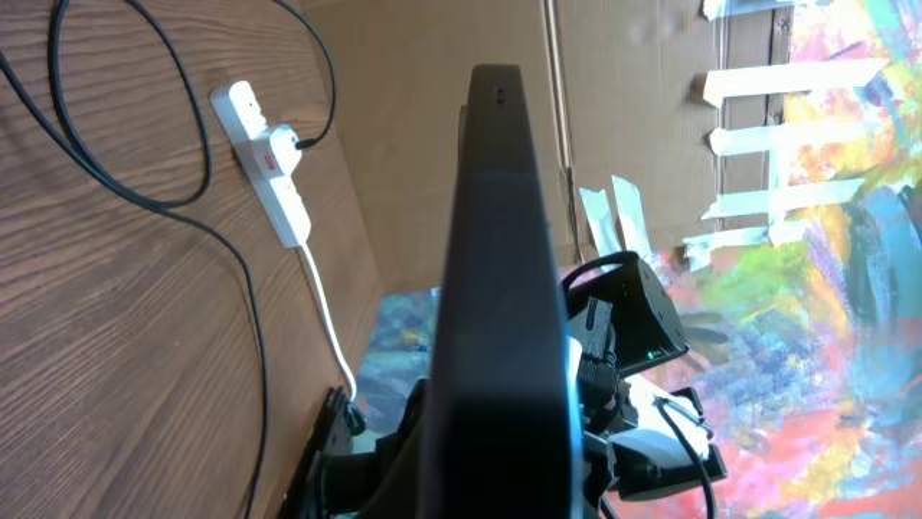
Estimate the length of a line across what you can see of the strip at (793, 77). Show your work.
Real size ≈ 34.2 cm
Opposite edges: (705, 89), (881, 67)
Size in pixels = √((881 - 705)² + (89 - 67)²) = 177 px
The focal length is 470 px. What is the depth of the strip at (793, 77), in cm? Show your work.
Depth = focal length × real size / size in pixels = 470 × 34.2 / 177 = 90.8 cm
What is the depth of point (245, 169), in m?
0.539
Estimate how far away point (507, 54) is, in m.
0.849
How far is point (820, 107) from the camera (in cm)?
89.1
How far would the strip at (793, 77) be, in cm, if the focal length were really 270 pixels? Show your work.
Depth = focal length × real size / size in pixels = 270 × 34.2 / 177 = 52.2 cm
